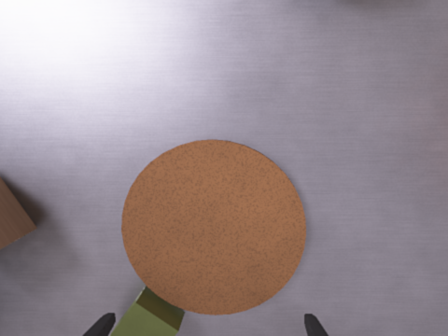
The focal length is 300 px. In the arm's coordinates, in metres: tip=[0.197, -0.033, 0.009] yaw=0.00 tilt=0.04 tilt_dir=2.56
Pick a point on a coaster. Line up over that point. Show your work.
Coaster: pixel (213, 227)
Where the gripper would land: (227, 237)
Error right in the image ≈ -0.007 m
Error up in the image ≈ 0.006 m
Image right, in the arm's axes = (cos(yaw), sin(yaw)) = (cos(0.00), sin(0.00)) = (1.000, 0.000)
Image up, in the arm's axes = (-sin(yaw), cos(yaw)) = (0.000, 1.000)
Move = error right × image right + error up × image up = -0.007 × (1.000, 0.000) + 0.006 × (0.000, 1.000) = (-0.007, 0.006) m
Goal = tip + move = (0.197, -0.033) + (-0.007, 0.006) = (0.190, -0.027) m
Length of the move = √((-0.007)² + 0.006²) = 0.009 m
Lined up before moving (within 0.02 m)? 0.009 < 0.02, so yes
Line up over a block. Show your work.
Block: pixel (150, 318)
Where the gripper would land: (227, 237)
Error right in the image ≈ -0.040 m
Error up in the image ≈ -0.041 m
Image right, in the arm's axes = (cos(yaw), sin(yaw)) = (cos(0.00), sin(0.00)) = (1.000, 0.000)
Image up, in the arm's axes = (-sin(yaw), cos(yaw)) = (0.000, 1.000)
Move = error right × image right + error up × image up = -0.040 × (1.000, 0.000) + (-0.041) × (0.000, 1.000) = (-0.040, -0.041) m
Goal = tip + move = (0.197, -0.033) + (-0.040, -0.041) = (0.157, -0.074) m
Length of the move = √((-0.040)² + (-0.041)²) = 0.057 m
Lined up before moving (within 0.02 m)? 0.057 ≥ 0.02, so no
